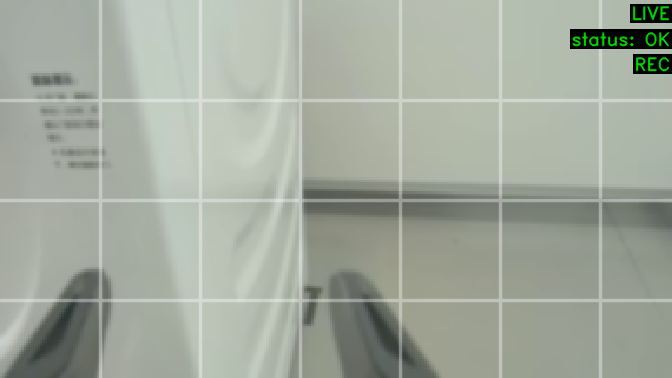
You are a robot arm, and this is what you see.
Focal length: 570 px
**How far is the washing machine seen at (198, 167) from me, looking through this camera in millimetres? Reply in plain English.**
Around 315 mm.

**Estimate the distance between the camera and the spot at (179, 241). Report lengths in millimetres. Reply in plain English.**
286 mm from the camera.

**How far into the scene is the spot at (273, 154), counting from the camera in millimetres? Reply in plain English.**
Roughly 567 mm.

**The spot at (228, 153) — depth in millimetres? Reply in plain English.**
386 mm from the camera.

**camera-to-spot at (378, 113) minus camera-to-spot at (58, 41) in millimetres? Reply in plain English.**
Depth difference is 697 mm.

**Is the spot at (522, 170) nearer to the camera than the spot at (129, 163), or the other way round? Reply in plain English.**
The spot at (129, 163) is closest.

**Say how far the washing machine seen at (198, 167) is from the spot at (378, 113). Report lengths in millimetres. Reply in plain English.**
631 mm or so.

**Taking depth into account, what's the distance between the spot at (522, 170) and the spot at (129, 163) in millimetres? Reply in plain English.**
Around 794 mm.

